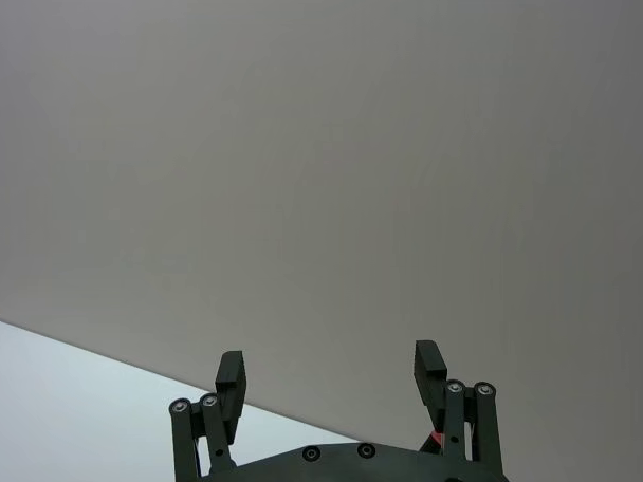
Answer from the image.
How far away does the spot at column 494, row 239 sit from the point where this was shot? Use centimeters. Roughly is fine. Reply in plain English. From the lens, the spot at column 494, row 239 is about 30 centimeters away.
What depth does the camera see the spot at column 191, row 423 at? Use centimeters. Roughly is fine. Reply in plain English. Along the camera's viewing axis, the spot at column 191, row 423 is 14 centimeters out.
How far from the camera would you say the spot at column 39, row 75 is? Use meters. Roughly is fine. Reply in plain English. From the viewpoint of this photo, the spot at column 39, row 75 is 0.42 meters away.
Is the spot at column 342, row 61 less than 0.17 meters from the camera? no
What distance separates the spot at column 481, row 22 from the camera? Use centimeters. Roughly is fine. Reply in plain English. Along the camera's viewing axis, the spot at column 481, row 22 is 27 centimeters out.
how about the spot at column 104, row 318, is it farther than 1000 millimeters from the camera no
